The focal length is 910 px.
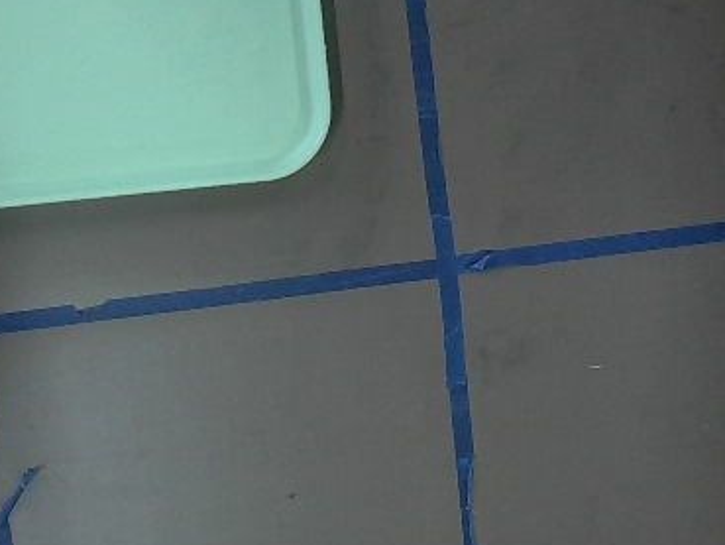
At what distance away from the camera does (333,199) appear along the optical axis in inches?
18.22

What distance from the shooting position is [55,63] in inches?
17.38

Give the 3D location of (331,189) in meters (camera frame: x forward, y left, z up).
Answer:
(0.462, 0.016, 0.042)

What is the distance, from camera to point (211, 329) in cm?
46.5

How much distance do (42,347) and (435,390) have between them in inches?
8.00

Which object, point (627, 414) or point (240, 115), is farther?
point (627, 414)

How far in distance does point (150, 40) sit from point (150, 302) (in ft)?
0.42

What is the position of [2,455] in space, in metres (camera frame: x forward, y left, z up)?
(0.462, 0.185, -0.094)

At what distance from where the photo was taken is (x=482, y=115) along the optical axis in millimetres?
464

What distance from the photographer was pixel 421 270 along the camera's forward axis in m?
0.47

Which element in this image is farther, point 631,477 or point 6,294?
point 631,477

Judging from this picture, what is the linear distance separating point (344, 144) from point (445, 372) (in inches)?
5.08

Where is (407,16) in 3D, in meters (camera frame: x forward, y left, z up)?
(0.456, -0.022, 0.126)

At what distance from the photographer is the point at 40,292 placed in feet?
1.49

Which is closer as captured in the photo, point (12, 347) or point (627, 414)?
point (12, 347)

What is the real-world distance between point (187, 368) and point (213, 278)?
0.160ft

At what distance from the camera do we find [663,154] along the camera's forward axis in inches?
18.69

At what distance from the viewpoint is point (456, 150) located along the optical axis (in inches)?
18.32

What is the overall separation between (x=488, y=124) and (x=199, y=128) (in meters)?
0.14

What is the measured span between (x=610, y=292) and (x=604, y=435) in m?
0.08

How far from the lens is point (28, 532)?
0.47 m
